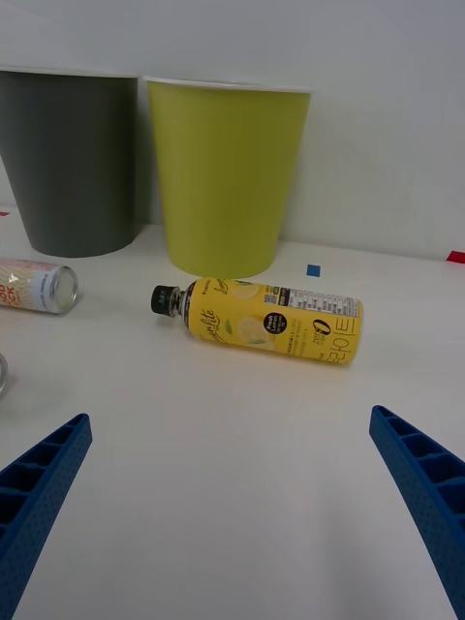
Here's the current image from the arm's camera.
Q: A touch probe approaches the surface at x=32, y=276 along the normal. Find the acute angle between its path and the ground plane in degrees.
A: 54 degrees
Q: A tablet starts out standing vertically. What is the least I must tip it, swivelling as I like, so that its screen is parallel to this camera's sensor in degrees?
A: 32 degrees
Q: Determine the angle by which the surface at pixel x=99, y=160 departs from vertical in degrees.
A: 9 degrees
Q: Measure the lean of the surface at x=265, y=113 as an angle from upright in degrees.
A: 11 degrees
